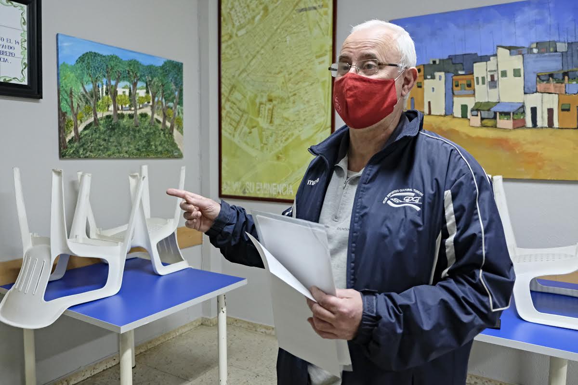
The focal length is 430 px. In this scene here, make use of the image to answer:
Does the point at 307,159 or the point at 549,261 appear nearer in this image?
the point at 549,261

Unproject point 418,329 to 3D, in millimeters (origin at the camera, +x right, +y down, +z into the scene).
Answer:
(269, 285, 897)

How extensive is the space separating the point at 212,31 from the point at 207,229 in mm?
2399

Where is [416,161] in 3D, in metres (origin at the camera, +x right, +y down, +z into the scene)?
(0.32, -0.08, 1.08)

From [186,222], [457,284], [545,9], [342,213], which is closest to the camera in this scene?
[457,284]

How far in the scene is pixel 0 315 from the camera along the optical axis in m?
1.85

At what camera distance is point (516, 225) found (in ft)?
8.07

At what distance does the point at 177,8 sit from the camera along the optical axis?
3168 mm

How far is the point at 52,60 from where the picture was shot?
2.39m

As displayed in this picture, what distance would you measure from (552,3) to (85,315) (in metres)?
2.71

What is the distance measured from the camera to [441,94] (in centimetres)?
254

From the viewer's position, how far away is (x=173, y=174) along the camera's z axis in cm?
319

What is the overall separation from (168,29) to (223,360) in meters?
2.27

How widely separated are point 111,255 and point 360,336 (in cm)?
150

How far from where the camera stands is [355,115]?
3.86 feet

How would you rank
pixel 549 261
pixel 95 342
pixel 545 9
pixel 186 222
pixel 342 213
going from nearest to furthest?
pixel 342 213 < pixel 186 222 < pixel 549 261 < pixel 545 9 < pixel 95 342

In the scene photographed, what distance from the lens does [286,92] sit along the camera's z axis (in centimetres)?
308

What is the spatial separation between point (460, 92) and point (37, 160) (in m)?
2.39

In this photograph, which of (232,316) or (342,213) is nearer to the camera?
(342,213)

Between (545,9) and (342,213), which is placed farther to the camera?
(545,9)

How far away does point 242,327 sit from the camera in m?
3.38

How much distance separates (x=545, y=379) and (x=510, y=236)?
3.21 ft

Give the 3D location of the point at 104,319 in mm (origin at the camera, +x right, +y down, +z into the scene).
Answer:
(-745, 512, 1744)
